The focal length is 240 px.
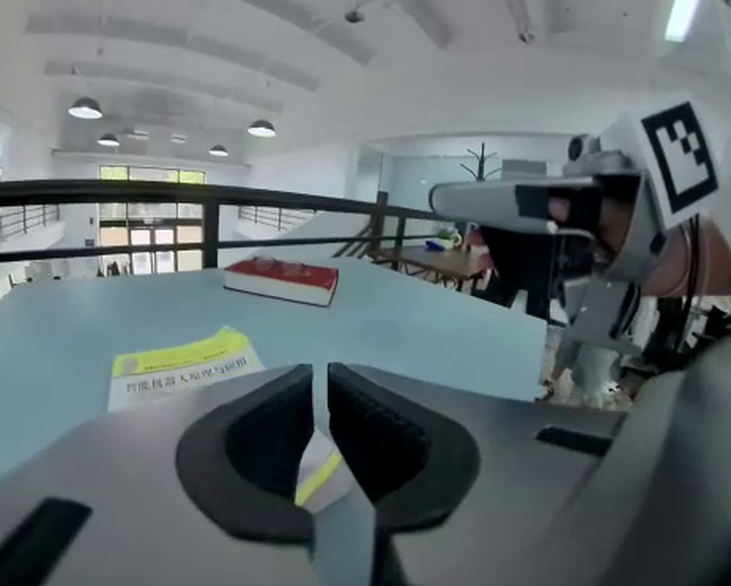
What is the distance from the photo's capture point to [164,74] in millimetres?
2244

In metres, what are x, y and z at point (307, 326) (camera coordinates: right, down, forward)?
(-0.106, 0.065, 0.438)

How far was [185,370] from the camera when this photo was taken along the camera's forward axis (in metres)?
0.238

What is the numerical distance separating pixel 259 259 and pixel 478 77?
411.4 cm

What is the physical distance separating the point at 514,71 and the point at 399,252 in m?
3.436

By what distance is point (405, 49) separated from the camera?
2652 millimetres

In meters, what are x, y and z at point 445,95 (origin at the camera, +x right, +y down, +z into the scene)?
(1.360, -2.954, 2.877)

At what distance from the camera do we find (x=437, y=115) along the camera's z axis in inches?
120.17

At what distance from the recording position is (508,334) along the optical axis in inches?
20.48

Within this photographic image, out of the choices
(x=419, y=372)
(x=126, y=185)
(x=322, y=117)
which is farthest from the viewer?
(x=322, y=117)

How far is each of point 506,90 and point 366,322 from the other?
3949 millimetres

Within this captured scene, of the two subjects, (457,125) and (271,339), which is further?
(457,125)

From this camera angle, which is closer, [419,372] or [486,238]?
[486,238]

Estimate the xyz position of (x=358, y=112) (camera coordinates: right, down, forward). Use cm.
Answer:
(-2.3, -338.4, 371.3)

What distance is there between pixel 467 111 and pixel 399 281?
3.541m

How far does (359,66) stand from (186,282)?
4937 mm

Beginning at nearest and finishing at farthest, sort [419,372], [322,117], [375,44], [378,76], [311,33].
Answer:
[419,372]
[311,33]
[375,44]
[378,76]
[322,117]

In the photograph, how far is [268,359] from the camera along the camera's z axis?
0.327m

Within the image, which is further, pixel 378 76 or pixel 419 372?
pixel 378 76

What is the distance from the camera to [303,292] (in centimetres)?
52.0

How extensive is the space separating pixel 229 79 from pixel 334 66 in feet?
7.002

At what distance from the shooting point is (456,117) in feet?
9.557

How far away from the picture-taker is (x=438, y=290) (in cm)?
77.5
